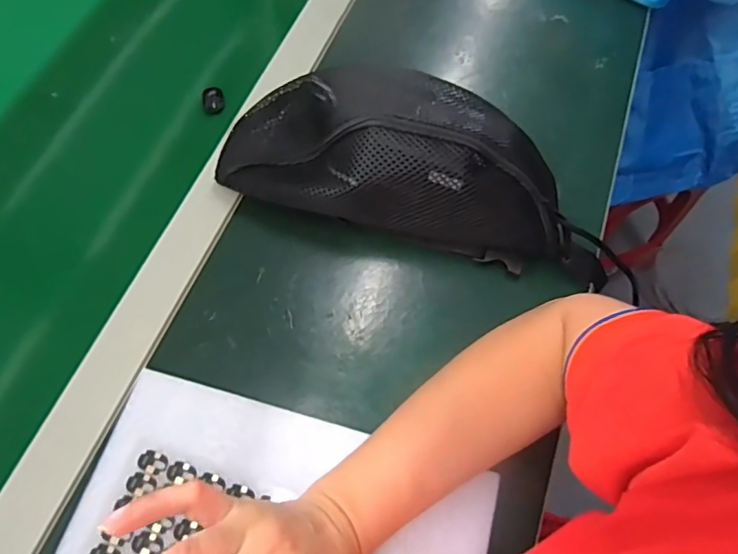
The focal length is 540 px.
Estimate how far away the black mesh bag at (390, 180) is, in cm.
43.5
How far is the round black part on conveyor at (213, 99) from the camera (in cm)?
50.1
